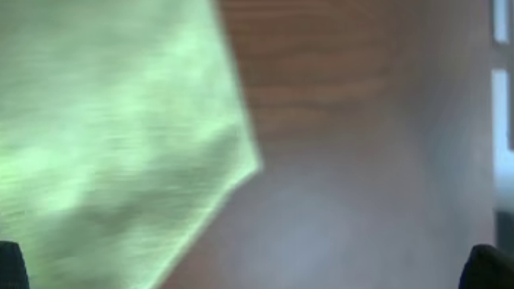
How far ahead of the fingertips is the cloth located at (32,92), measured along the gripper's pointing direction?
6.8 cm
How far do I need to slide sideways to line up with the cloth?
6.6 cm to the left
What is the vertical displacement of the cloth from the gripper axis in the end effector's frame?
0.7 cm up
